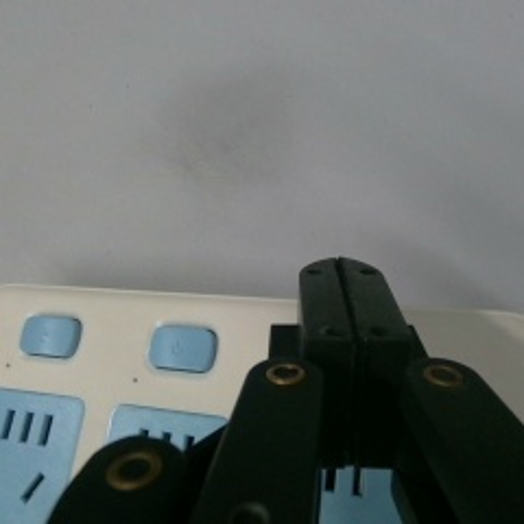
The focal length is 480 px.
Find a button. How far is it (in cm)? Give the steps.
Location: (184, 343)
Endpoints: (182, 326), (182, 370)
Span in the image = 370 - 326 = 44 px
True span: about 1.2 cm
Distance from the camera = focal length * true span / span in the image = 480 * 1.2 / 44 = 13.1 cm
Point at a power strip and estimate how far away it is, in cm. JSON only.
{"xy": [92, 365], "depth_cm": 13.1}
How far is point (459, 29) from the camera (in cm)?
17.0
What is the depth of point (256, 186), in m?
0.170
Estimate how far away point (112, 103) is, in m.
0.201
